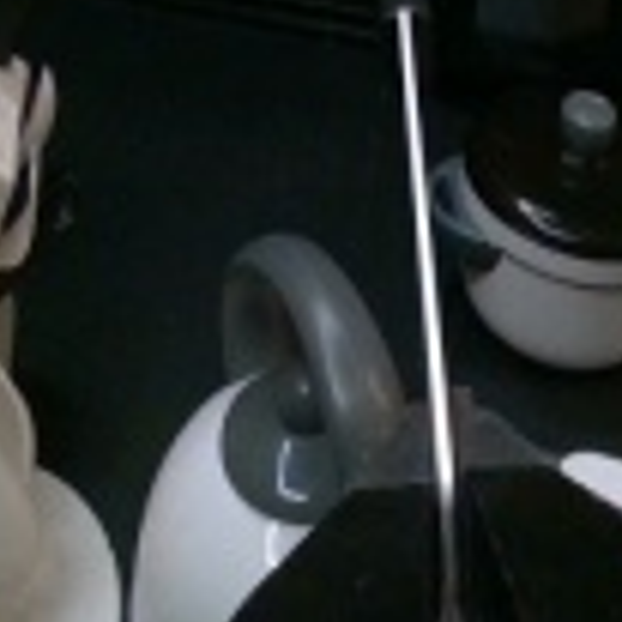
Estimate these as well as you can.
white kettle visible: 1.
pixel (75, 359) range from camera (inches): 17.0
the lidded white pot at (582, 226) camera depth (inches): 15.5
